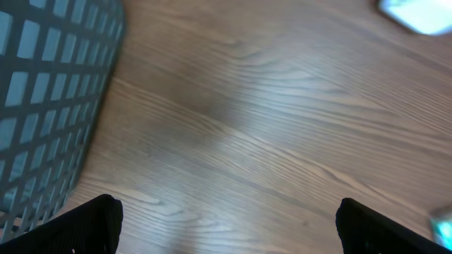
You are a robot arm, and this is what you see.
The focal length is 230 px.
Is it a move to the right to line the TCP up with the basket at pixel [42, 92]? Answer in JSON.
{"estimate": false}
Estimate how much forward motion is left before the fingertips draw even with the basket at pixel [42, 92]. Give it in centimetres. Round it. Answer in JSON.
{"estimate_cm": 11}
